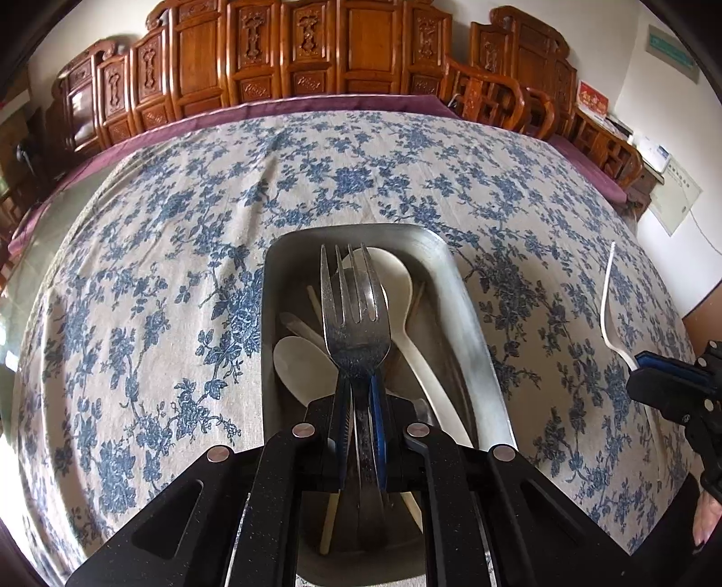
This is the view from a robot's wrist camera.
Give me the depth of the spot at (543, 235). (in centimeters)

around 29.1 cm

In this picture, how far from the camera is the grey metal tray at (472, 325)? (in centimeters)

around 15.6 cm

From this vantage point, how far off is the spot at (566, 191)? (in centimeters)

around 37.9 cm

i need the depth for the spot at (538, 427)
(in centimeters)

around 16.8 cm

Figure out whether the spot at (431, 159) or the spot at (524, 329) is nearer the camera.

the spot at (524, 329)

